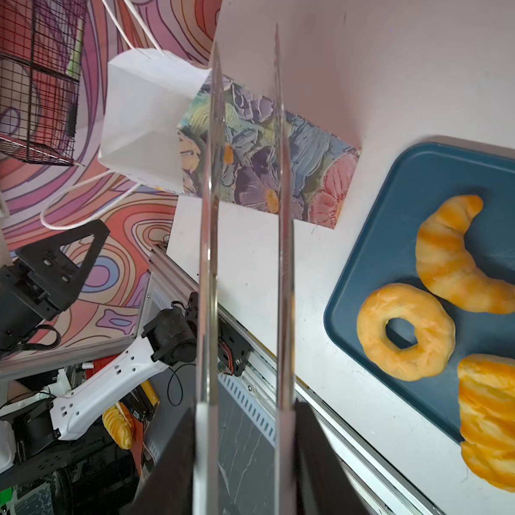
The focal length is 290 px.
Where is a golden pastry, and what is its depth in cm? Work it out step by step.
Pixel: (398, 301)
Endpoints: (385, 371), (425, 291)
Size in pixels = √((425 − 385)² + (371 − 291)²) = 89 px
Real size ≈ 10.1 cm
Depth = focal length × real size ÷ size in pixels = 290 × 10.1 ÷ 89 = 32.9 cm
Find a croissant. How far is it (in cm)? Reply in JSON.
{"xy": [452, 277], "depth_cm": 29.4}
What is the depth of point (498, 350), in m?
0.302
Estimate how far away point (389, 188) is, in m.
0.372
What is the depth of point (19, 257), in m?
0.263
